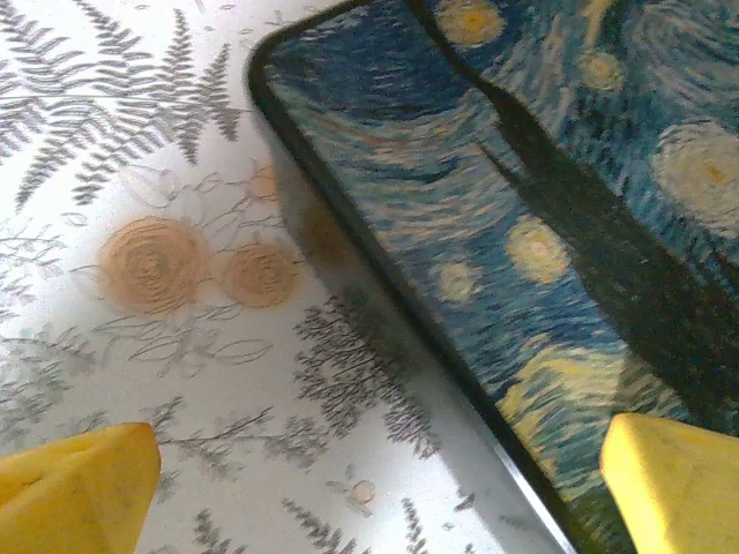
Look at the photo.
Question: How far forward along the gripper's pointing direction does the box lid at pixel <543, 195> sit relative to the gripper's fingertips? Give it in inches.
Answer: About 1.3 in.

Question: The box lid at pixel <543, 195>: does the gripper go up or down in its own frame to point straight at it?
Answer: Up.

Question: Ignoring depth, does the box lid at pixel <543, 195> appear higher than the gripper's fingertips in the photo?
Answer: Yes.

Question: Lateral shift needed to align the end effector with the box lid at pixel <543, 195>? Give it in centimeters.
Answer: Right 3.8 cm.

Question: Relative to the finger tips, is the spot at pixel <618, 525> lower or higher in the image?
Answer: Lower.

